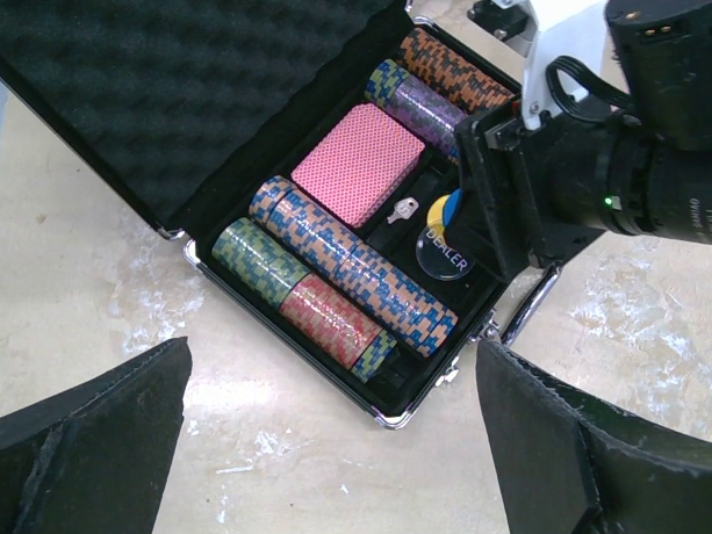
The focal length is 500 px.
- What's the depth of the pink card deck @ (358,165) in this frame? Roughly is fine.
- Approx. 41 cm
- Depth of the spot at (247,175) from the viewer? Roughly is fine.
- Approx. 39 cm
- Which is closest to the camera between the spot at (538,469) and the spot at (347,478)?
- The spot at (538,469)
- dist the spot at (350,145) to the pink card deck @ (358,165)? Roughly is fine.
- Approx. 2 cm
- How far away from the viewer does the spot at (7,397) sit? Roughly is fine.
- Approx. 37 cm
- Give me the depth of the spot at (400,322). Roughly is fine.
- Approx. 36 cm
